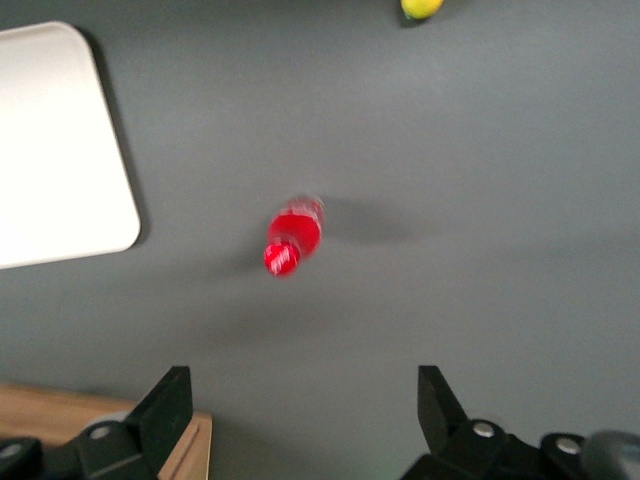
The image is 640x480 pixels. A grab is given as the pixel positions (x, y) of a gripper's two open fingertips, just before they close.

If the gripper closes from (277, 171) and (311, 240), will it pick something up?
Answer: No

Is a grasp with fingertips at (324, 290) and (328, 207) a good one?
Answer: No

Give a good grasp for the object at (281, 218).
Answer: [[271, 215], [305, 280]]

